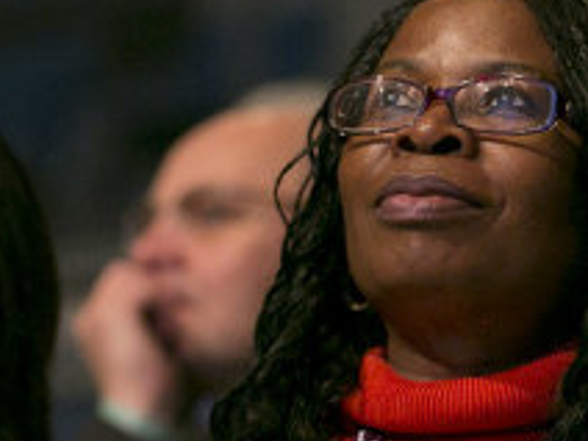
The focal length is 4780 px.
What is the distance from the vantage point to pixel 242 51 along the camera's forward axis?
16701mm

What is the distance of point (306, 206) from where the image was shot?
15.5ft

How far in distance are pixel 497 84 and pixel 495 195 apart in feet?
0.39

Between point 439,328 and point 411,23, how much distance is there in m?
0.34

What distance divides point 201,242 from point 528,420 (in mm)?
3290

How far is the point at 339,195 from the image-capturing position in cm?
465

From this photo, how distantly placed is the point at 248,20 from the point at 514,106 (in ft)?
40.7

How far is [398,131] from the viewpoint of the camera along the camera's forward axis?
436 centimetres

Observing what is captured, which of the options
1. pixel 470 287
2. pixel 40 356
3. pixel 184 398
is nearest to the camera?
pixel 470 287

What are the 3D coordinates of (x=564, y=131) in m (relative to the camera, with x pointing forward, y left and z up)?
(4.35, -0.25, 0.08)

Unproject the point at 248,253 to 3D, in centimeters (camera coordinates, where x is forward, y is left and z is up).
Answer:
(752, 7, -5)

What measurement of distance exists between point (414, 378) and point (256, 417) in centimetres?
16

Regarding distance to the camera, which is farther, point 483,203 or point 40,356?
point 40,356

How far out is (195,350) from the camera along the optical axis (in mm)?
7528

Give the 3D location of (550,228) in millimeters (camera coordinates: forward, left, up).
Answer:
(4316, -232, -7)

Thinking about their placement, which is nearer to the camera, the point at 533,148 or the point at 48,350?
the point at 533,148

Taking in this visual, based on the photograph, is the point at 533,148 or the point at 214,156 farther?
the point at 214,156

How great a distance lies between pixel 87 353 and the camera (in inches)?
306

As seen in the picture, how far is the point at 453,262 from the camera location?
4.25m

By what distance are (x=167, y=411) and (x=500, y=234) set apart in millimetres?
3276

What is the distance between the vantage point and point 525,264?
14.0 ft

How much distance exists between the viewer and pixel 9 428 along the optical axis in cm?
583

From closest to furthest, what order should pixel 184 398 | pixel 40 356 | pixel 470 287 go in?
pixel 470 287, pixel 40 356, pixel 184 398
